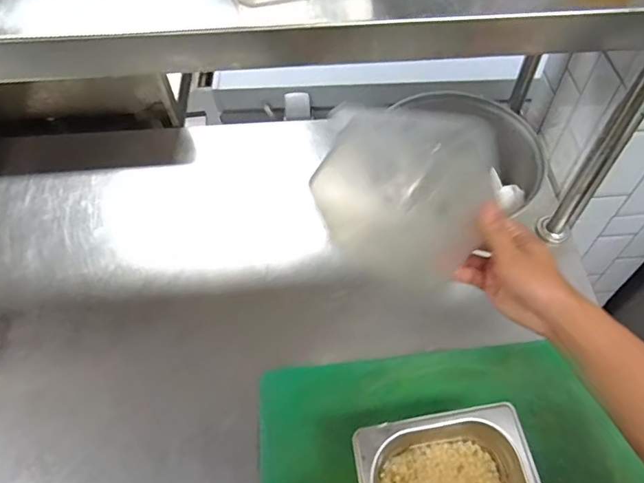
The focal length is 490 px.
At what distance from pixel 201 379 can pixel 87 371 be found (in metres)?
0.144

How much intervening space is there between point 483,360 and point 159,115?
26.95 inches

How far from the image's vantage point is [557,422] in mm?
545

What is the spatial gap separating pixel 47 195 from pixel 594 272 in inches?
35.65

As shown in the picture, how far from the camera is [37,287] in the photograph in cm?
69.3

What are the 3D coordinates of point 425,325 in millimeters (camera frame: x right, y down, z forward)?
(143, 116, 662)

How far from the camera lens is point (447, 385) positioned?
574mm

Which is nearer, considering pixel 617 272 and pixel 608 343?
pixel 608 343

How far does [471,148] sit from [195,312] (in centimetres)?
42.5

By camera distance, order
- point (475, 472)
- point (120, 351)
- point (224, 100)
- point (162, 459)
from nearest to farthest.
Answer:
1. point (475, 472)
2. point (162, 459)
3. point (120, 351)
4. point (224, 100)

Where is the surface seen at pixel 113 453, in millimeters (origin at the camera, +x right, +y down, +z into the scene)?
(-234, 239, 569)

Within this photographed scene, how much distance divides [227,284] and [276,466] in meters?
0.246

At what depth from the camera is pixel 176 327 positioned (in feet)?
2.117

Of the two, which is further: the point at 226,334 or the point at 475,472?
the point at 226,334

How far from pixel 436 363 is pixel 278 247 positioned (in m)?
0.273

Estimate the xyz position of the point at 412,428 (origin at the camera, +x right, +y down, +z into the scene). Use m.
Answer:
(0.088, 0.179, 0.464)

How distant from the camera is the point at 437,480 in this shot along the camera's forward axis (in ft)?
1.578

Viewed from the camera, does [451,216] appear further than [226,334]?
No

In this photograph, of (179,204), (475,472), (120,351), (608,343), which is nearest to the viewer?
(608,343)

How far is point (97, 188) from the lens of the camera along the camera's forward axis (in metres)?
0.790

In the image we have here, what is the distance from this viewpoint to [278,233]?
722mm

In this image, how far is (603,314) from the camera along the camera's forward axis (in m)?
0.403

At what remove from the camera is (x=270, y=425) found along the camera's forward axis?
55.0 cm
